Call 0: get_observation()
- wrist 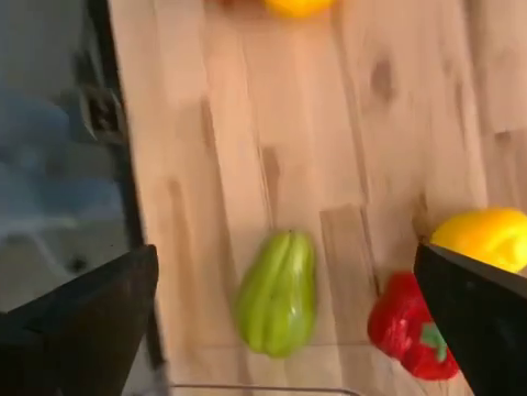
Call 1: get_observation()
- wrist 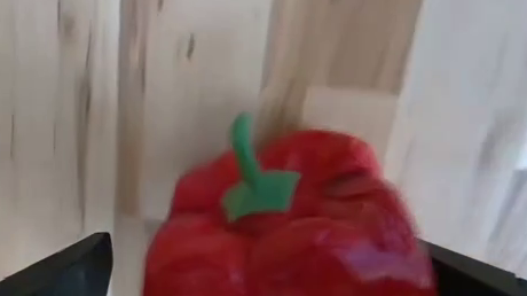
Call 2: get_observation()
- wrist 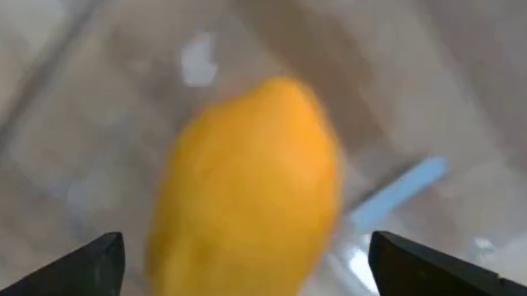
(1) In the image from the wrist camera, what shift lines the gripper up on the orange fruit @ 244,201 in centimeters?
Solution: left: 0.4; up: 1.9
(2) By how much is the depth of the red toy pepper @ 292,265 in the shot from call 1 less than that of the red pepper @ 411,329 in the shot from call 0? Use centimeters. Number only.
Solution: 16.1
